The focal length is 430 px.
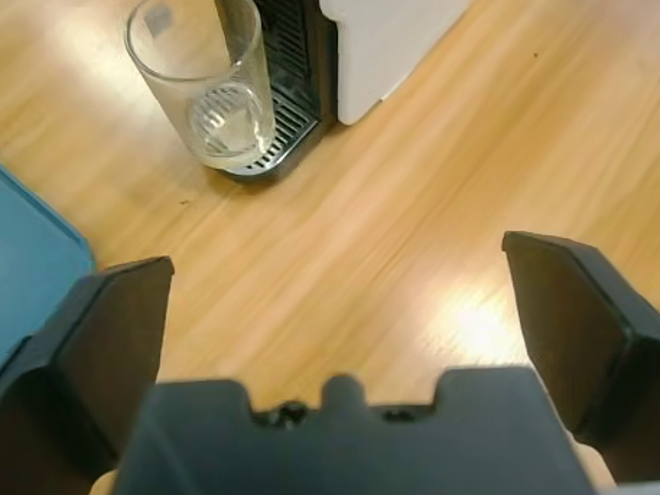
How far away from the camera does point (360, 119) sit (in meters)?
0.354

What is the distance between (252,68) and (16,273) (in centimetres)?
21.7

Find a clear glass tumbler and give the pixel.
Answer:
[214, 88]

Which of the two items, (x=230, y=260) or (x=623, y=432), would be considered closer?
(x=623, y=432)

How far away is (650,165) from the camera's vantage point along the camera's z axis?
13.28 inches

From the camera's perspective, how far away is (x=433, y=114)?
356 mm

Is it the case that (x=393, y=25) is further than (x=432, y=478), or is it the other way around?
(x=393, y=25)

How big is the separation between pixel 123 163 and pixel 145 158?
17 millimetres

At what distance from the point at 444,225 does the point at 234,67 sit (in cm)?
17.5

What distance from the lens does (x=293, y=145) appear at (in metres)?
0.314

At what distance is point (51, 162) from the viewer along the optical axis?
0.337 metres

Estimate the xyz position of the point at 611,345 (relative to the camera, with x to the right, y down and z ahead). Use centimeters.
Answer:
(5.0, 1.8, 7.5)

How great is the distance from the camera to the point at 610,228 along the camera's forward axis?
1.034ft

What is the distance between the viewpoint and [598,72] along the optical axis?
37.4 centimetres

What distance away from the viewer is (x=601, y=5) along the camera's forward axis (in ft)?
1.330

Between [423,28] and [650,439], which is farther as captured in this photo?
[423,28]

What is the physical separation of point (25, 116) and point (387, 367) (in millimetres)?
345

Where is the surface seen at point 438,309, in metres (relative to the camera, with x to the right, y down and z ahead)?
(0.074, 0.043, 0.291)
